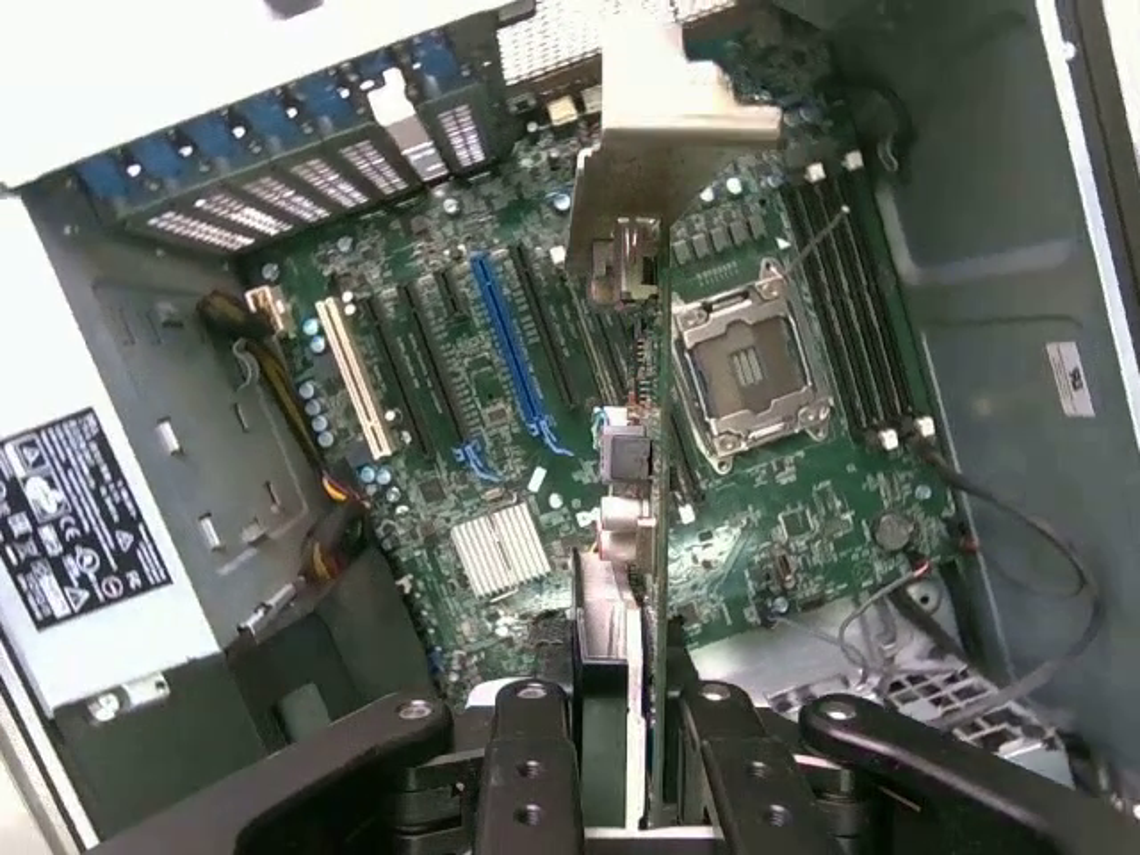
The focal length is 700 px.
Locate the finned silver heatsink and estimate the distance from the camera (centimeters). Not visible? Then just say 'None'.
(x=501, y=545), 38.0 cm
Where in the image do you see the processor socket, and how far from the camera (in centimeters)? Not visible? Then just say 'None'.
(x=757, y=367), 37.6 cm
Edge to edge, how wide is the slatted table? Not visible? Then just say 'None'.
None
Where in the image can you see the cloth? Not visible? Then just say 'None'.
None
